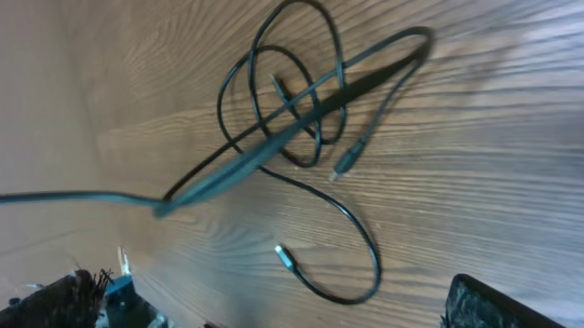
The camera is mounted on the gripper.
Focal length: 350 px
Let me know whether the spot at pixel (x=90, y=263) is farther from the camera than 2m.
no
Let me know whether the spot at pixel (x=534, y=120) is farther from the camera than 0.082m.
yes
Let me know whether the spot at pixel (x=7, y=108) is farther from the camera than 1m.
no
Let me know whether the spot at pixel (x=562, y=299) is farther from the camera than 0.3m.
no
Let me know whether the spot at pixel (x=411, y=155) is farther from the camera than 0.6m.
no
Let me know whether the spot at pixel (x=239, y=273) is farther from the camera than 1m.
no
